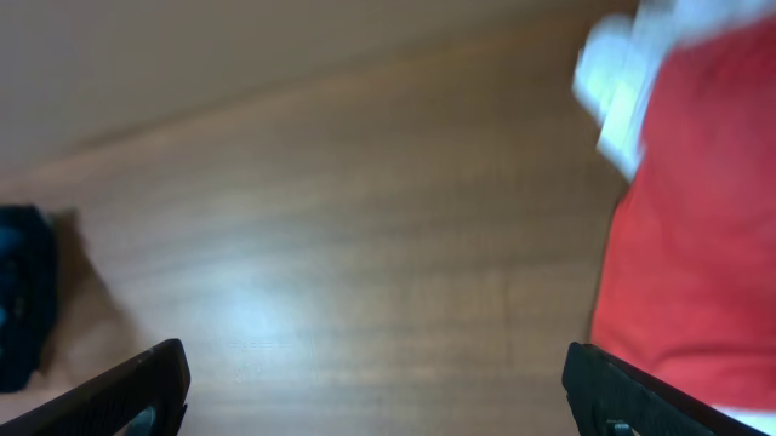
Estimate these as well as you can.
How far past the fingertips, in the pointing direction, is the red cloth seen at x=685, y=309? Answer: Approximately 7.9 inches.
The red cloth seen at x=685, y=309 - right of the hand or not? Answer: Yes.
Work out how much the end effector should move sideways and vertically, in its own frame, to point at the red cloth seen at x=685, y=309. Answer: Right: 10.1 inches, down: 5.5 inches.
